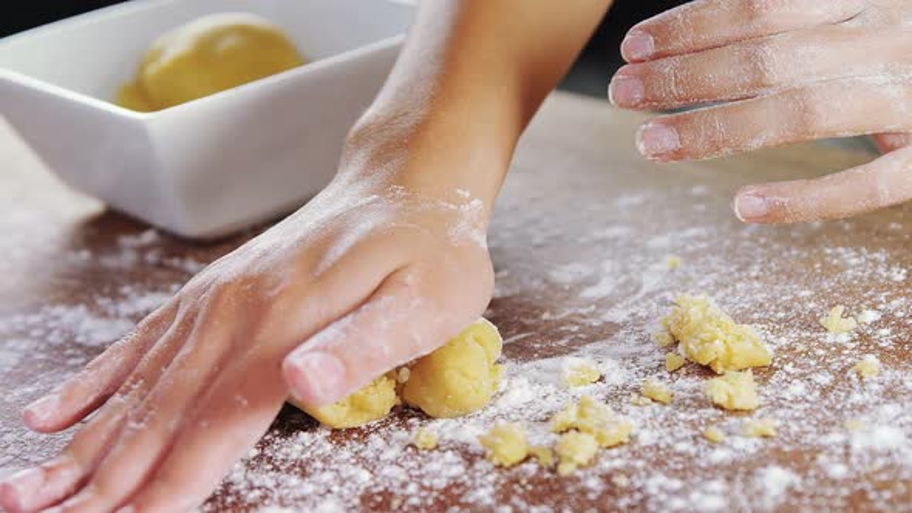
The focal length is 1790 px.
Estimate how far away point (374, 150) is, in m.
1.04
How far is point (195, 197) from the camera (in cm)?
115.8
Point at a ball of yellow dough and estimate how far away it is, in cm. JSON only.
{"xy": [209, 61], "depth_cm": 120.5}
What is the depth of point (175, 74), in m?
1.21
